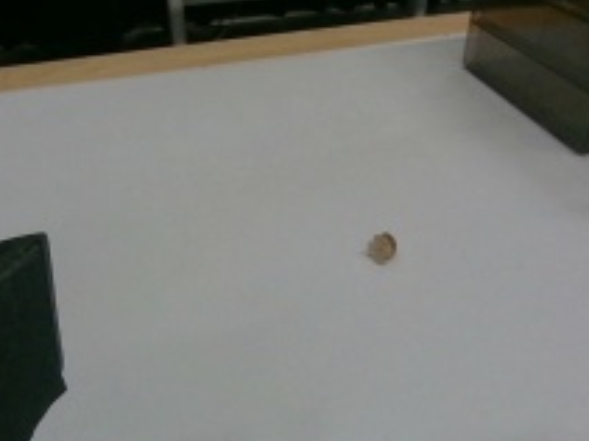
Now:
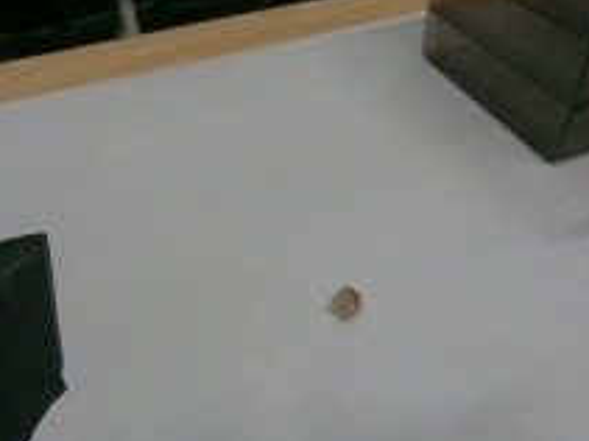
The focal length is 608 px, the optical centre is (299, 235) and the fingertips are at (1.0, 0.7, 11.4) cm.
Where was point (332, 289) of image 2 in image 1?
[370, 234]
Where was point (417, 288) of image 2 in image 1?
[448, 244]
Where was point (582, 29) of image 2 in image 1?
out of view
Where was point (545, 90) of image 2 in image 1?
[575, 84]
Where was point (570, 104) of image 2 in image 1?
out of view
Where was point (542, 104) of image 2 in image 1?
[574, 101]
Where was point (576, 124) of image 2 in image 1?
out of view
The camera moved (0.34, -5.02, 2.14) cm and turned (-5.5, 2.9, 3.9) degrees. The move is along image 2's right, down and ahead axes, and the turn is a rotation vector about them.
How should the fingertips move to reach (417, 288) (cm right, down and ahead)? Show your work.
In image 1: (448, 244)
Lens distortion: small
With the camera's turn undone = (448, 244) rotated by (5.5, -2.9, -3.9) degrees = (415, 177)
Disparity in y = 177 - 288 = -111 px
Pixels from centre = 177 - 235 = -58 px
Depth = (focal length · move down - pixels from centre · move ahead) / disparity = (608 · (-5.02) - (-58) · 2.14) / (-111) = (-3052.16 - (-124.12)) / (-111) = -2928.04 / (-111) = 26.4 cm
Right of the camera = (x - centre x) · depth / focal length = (417 - 299) · 26.4 / 608 = 5.1 cm
Down from the camera = (y - centre y) · depth / focal length = (288 - 235) · 26.4 / 608 = 2.3 cm
Offset = (right, down, depth) - fingertips = (5.1, 2.3, 26.4) - (1.0, 0.7, 11.4) = (4.1, 1.6, 15.0) cm
Between the fingers? no
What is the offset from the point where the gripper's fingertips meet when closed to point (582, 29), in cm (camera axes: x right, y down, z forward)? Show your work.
In image 1: out of view, so can't triangulate
Estimated depth ≈ 28.2 cm
Right of the camera = (x - centre x) · depth / focal length = (582 - 299) · 28.2 / 608 = 13.1 cm
Down from the camera = (y - centre y) · depth / focal length = (29 - 235) · 28.2 / 608 = -9.6 cm
Offset = (right, down, depth) - fingertips = (13.1, -9.6, 28.2) - (1.0, 0.7, 11.4) = (12.1, -10.3, 16.8) cm
Between the fingers? no
